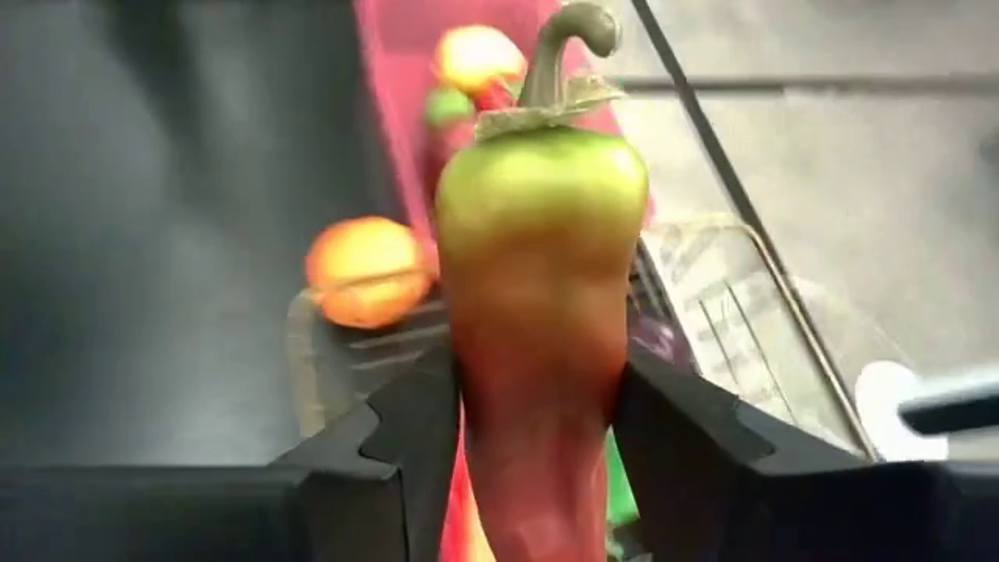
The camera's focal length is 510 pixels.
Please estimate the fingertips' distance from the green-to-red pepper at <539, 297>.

1.1 in

